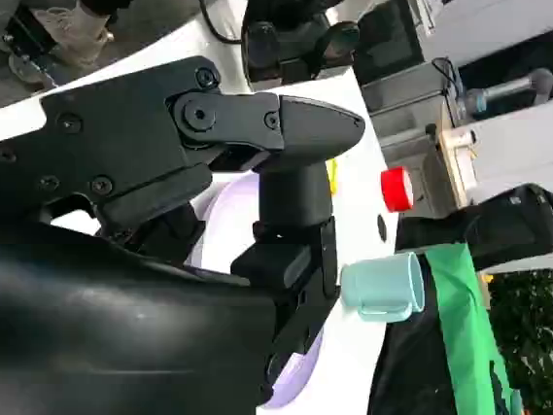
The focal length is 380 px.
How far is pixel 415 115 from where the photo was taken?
2.137 metres

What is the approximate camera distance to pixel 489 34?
2362 mm

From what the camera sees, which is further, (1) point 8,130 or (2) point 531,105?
(2) point 531,105

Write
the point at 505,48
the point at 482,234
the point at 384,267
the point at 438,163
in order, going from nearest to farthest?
the point at 384,267
the point at 482,234
the point at 438,163
the point at 505,48

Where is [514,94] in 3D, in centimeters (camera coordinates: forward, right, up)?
(212.8, 134.1, 63.7)

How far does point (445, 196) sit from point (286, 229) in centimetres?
198.5

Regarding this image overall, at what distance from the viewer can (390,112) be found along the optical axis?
2.221 m

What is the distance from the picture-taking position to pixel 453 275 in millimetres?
1102

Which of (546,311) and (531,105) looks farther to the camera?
(546,311)

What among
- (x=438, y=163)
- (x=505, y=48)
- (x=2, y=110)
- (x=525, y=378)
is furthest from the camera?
(x=525, y=378)

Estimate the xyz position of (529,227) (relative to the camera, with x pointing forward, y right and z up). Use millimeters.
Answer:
(1284, 865, -70)

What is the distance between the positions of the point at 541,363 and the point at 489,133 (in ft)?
10.444

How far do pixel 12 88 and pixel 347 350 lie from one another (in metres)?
0.913

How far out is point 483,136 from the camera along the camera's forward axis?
201.9cm

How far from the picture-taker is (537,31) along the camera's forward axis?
2.262m

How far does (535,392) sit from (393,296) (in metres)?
4.566

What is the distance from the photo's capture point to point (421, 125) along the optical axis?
209.3cm

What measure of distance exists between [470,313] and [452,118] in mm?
1443

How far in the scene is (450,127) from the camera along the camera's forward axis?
203.9cm

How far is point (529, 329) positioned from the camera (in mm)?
3967

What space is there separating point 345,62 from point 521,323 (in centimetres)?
472.7

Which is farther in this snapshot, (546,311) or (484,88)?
(546,311)

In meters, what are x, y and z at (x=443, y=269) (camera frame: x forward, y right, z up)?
(1.125, 0.499, -0.186)
